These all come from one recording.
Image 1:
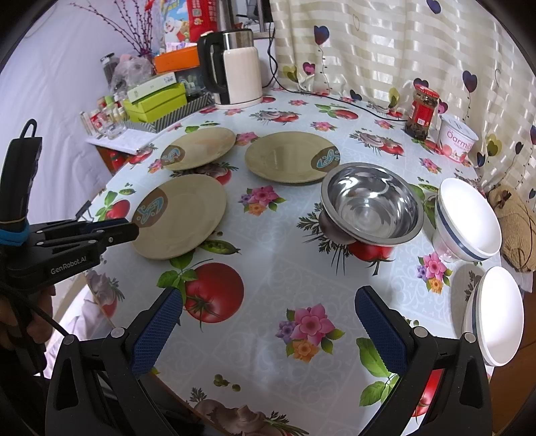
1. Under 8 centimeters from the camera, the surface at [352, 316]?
No.
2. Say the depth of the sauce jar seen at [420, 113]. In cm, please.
31.8
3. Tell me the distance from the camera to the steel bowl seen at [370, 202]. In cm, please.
25.0
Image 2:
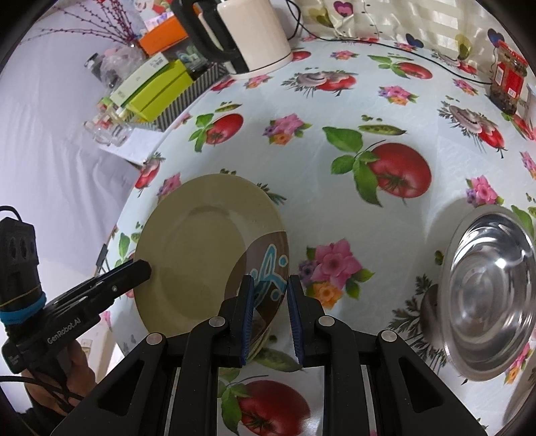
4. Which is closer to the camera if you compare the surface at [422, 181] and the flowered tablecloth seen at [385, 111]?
surface at [422, 181]
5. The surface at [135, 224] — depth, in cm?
28.2
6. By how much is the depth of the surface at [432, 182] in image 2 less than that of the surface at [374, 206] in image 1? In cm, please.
10.1
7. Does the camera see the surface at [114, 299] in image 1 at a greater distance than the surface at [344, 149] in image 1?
No.
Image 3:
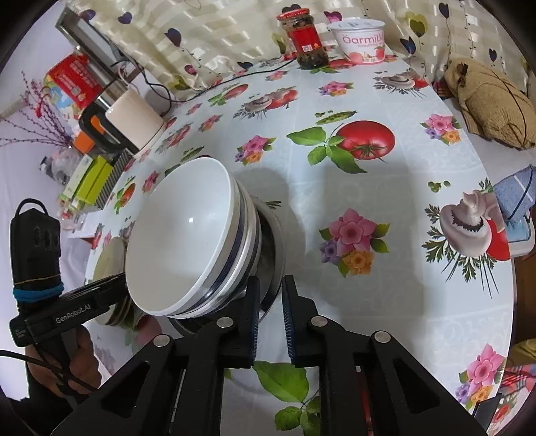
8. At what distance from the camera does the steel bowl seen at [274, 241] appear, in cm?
13.4
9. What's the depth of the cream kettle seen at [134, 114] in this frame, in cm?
40.2
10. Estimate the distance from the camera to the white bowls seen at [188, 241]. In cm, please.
16.0
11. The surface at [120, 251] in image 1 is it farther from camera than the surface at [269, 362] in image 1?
Yes.
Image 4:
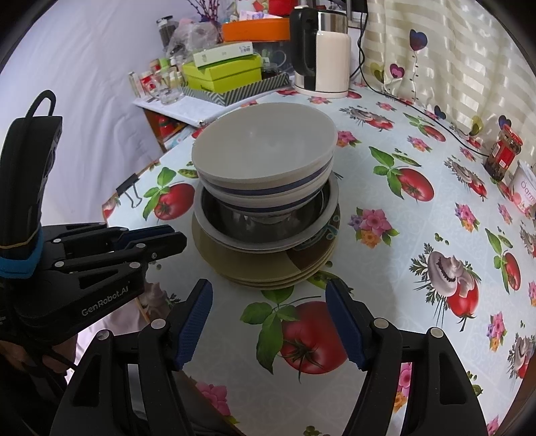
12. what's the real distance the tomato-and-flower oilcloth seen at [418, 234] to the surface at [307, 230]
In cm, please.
16.1
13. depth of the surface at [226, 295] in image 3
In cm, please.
10.9
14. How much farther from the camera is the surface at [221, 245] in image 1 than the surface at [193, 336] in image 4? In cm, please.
15.5
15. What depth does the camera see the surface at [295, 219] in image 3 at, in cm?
18.8
